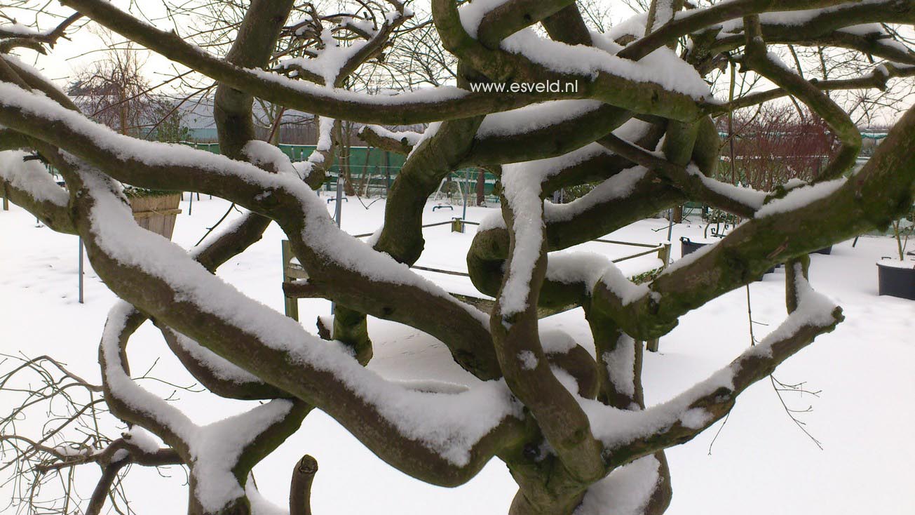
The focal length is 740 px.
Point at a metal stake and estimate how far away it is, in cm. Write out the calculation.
Position in the image: (80, 269)
Opposite edges: (80, 236), (80, 303)
Size in pixels = 303 - 236 = 67 px
True size ≈ 45.0 cm
Distance = focal length · true size / size in pixels = 740 · 45.0 / 67 = 497.0 cm
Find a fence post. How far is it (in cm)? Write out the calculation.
Position in the image: (663, 266)
Opposite edges: (653, 351), (668, 241)
Size in pixels = √((668 - 653)² + (351 - 241)²) = 111 px
True size ≈ 72.3 cm
Distance = focal length · true size / size in pixels = 740 · 72.3 / 111 = 482.0 cm
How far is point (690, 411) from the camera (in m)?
1.81
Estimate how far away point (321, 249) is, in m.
1.85
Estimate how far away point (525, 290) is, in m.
1.84
